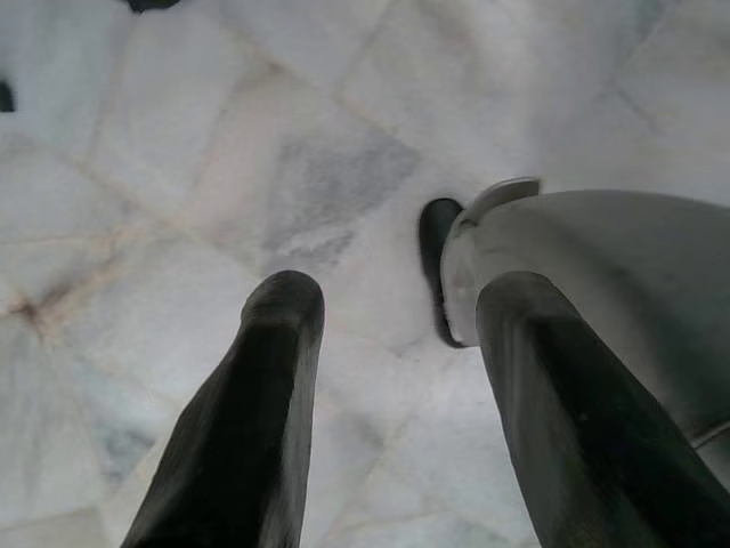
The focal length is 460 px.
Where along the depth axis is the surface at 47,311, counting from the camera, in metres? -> The depth is 0.616 m.
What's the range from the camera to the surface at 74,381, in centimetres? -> That's 63.2 cm.
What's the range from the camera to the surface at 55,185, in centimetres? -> It's about 58.5 cm away.
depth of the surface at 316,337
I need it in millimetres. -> 94 mm from the camera.
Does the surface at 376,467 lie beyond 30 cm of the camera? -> yep
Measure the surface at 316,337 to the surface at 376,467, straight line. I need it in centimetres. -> Estimated: 59.1 cm.
